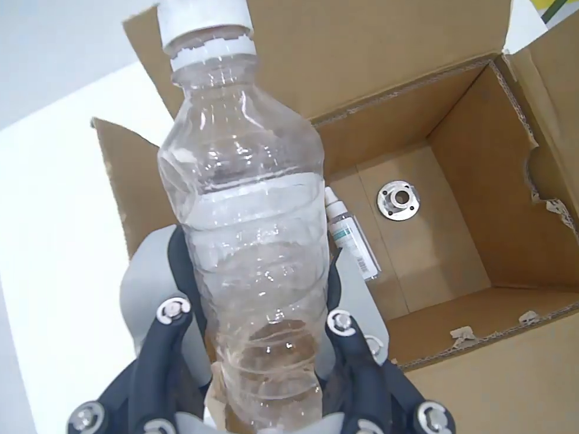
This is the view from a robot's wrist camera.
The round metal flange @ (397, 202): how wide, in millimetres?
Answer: I'd say 59 mm.
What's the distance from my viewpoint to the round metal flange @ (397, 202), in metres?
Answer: Somewhere near 0.391 m.
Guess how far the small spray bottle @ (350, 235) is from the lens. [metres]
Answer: The depth is 0.382 m.
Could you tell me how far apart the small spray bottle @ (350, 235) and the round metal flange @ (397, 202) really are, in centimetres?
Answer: Roughly 8.5 cm.
